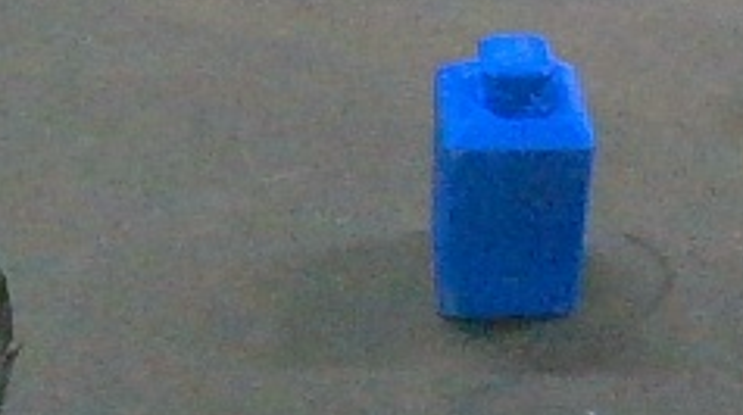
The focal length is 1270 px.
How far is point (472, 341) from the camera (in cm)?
40.7
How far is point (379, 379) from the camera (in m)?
0.391
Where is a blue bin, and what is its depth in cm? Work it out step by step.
Pixel: (513, 132)
Edge pixels: (435, 177), (588, 177)
Size in the image = 588 - 435 = 153 px
True size: about 4.6 cm
Depth = focal length * true size / size in the image = 1270 * 4.6 / 153 = 38.2 cm
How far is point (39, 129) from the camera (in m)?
0.503
